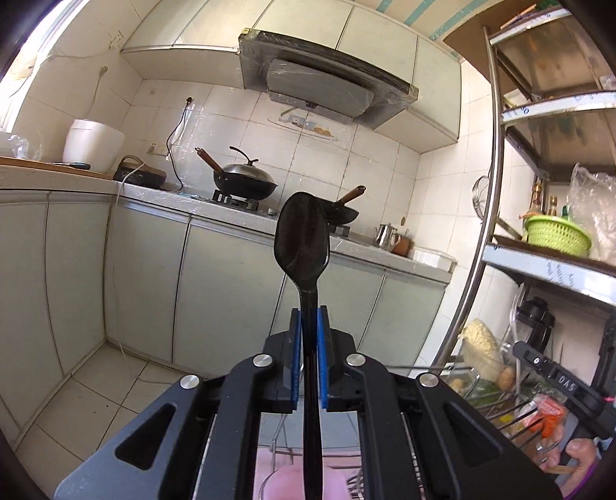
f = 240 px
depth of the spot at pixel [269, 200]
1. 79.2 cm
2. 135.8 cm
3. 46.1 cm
2
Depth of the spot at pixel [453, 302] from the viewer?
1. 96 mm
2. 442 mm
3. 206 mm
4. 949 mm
4
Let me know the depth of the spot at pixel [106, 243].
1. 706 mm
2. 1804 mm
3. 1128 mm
1
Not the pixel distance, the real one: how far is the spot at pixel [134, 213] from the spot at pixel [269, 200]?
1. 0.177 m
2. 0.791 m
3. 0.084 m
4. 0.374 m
2
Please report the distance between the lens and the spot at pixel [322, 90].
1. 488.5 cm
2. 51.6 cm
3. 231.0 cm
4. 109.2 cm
4
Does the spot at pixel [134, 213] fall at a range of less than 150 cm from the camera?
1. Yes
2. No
1
